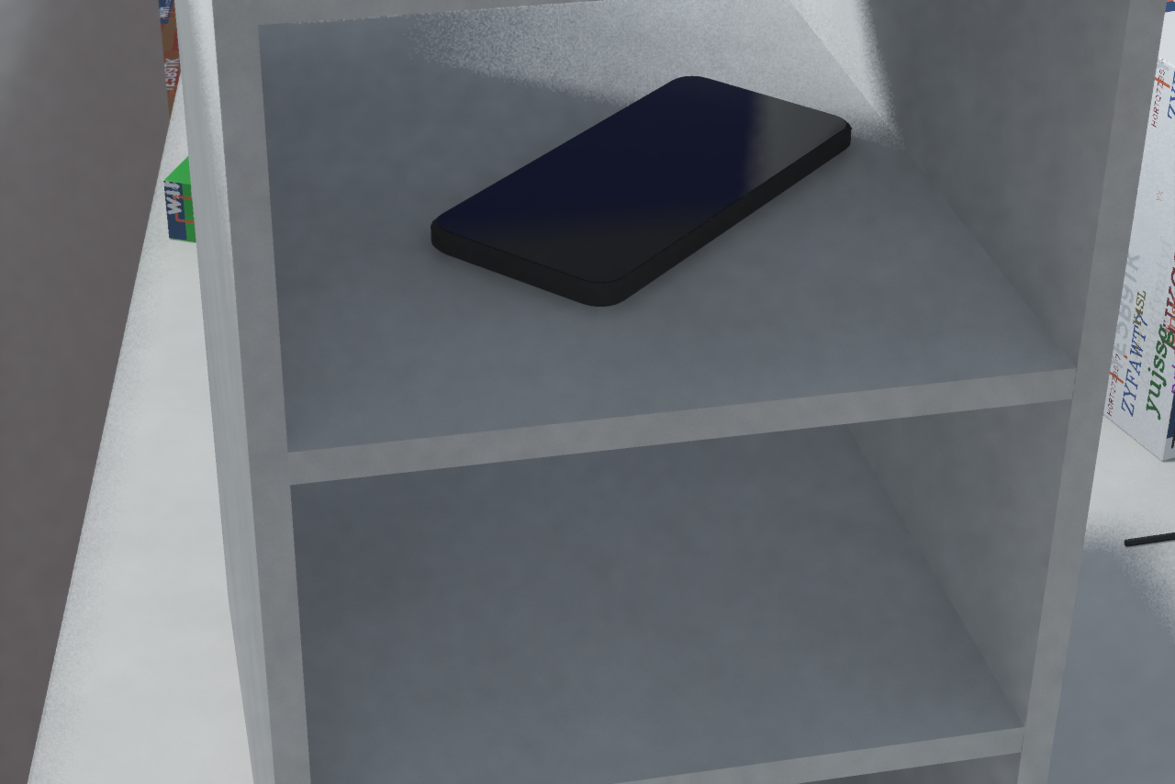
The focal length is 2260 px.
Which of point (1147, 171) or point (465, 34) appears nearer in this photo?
point (465, 34)

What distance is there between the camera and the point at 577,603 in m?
0.779

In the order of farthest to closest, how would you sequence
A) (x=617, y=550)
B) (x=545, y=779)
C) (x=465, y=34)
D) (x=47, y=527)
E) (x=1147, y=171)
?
(x=47, y=527)
(x=1147, y=171)
(x=465, y=34)
(x=617, y=550)
(x=545, y=779)

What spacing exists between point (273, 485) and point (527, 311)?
105mm

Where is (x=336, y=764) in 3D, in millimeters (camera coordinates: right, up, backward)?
(-78, -116, -707)

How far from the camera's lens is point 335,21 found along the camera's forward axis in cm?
87.3

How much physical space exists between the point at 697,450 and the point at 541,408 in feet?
0.775

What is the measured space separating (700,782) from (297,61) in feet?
1.026

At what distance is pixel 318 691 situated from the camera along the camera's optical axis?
737mm

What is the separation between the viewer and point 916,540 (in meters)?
0.812

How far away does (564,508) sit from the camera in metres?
0.829

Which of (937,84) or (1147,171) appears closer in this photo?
(937,84)

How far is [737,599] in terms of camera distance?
0.783 metres

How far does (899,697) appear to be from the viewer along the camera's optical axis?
738 mm

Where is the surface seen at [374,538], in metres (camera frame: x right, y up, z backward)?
(-0.076, -0.052, -0.811)

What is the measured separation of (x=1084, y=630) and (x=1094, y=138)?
1.400ft

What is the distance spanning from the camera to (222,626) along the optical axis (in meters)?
1.003

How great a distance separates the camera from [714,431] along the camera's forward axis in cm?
64.0

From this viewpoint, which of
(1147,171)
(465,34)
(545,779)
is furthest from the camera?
(1147,171)

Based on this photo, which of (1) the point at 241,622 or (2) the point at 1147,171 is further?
(2) the point at 1147,171

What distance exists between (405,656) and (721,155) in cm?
19.8

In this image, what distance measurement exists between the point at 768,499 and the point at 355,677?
178 mm

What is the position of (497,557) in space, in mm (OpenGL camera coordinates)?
(-32, -59, -802)
